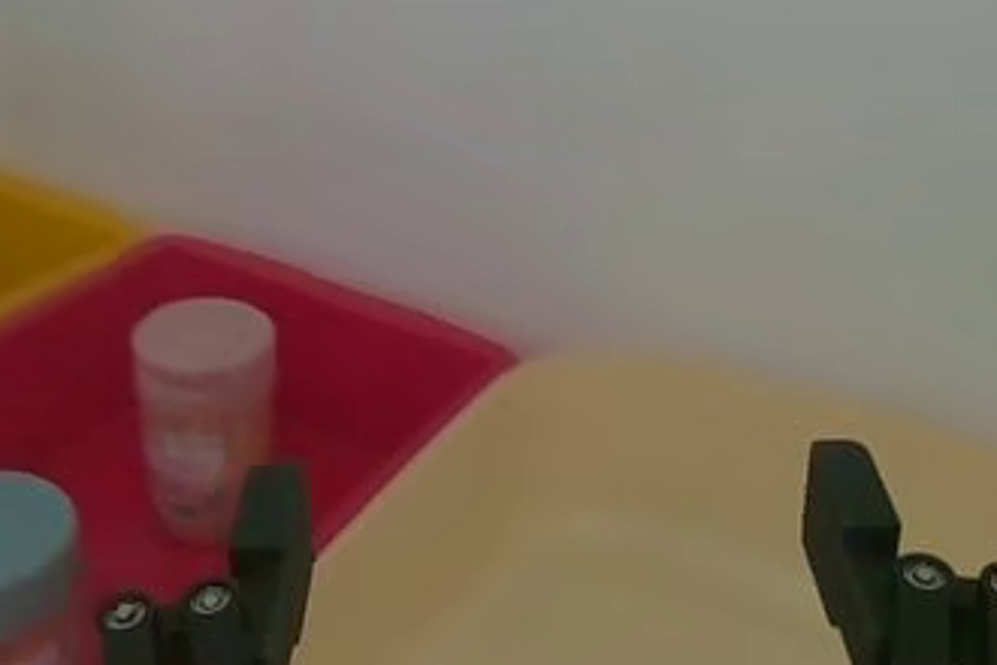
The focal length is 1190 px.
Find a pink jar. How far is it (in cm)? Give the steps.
Location: (206, 352)
Edge pixels: (203, 300), (203, 542)
Size in the image = 542 - 300 = 242 px
Real size ~ 8.9 cm
Distance from the camera = focal length * real size / size in the image = 1190 * 8.9 / 242 = 43.8 cm
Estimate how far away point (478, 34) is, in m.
0.44
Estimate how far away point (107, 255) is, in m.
0.50
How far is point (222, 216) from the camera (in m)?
0.53
